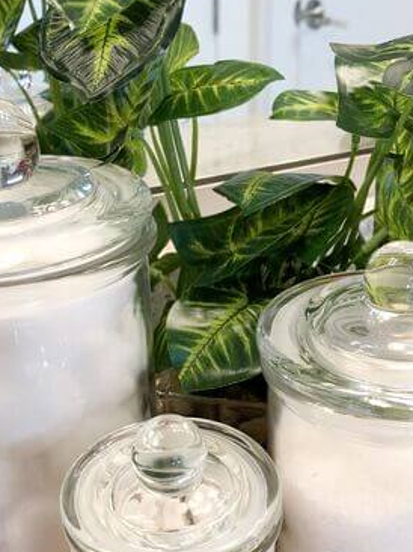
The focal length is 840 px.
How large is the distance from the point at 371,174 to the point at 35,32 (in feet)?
0.65

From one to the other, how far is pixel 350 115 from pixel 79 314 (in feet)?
0.49

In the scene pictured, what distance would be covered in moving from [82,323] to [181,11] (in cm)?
15

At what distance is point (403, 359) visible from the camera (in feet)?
1.05

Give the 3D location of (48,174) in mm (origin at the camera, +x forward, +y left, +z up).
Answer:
(381, 71, 45)

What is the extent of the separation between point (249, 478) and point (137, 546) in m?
0.05

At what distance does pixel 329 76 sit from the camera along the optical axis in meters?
0.79

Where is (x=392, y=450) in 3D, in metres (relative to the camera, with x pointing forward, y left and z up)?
(0.32, -0.07, -0.07)

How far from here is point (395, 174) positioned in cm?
41

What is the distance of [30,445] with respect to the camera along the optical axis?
343mm

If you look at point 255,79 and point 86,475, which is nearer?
point 86,475

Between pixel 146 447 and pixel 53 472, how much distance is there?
0.26 ft

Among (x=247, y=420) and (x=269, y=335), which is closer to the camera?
(x=269, y=335)

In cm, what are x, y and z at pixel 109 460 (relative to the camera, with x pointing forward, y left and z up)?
(32, 4, -7)

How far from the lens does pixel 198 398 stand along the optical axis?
1.53ft

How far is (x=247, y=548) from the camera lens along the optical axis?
0.29 m

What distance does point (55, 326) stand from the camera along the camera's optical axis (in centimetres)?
33

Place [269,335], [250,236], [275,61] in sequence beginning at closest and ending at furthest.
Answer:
[269,335]
[250,236]
[275,61]

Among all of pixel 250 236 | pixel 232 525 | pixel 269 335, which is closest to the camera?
pixel 232 525

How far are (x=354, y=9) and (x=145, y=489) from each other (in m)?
0.68

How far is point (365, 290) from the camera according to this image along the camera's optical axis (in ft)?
1.19

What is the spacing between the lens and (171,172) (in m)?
0.47

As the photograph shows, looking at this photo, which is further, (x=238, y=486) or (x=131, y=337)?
(x=131, y=337)
